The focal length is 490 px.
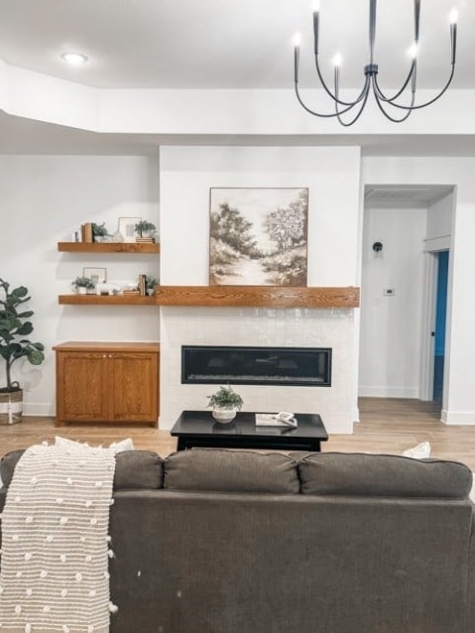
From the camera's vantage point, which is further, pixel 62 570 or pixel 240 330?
pixel 240 330

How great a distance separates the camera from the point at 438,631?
1.77 meters

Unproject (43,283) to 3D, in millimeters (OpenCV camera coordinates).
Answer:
(-2177, -372, 5489)

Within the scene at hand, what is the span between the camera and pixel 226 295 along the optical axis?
4906 mm

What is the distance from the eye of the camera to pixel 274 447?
3.59 meters

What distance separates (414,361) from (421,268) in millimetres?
1230

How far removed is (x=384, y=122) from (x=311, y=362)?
2.38 metres

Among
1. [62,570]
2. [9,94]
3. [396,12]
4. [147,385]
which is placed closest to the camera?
[62,570]

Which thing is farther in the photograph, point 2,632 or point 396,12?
point 396,12

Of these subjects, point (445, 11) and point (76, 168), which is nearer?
point (445, 11)

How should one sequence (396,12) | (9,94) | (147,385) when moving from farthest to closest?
(147,385), (9,94), (396,12)

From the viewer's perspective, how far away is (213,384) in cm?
506

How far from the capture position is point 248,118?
14.6 feet

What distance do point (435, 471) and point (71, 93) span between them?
164 inches

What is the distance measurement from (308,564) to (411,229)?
214 inches

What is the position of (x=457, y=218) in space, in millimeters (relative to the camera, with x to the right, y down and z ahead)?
(2352, -1043, 5247)

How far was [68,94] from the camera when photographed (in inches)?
168

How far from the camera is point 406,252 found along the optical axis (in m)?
6.45

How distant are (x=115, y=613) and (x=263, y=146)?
4.20 meters

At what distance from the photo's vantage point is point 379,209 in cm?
642

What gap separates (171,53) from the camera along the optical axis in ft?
12.0

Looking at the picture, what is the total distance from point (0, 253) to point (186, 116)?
2.64m

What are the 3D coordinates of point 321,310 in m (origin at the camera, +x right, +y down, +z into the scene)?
(0.86, -0.07, 4.99)
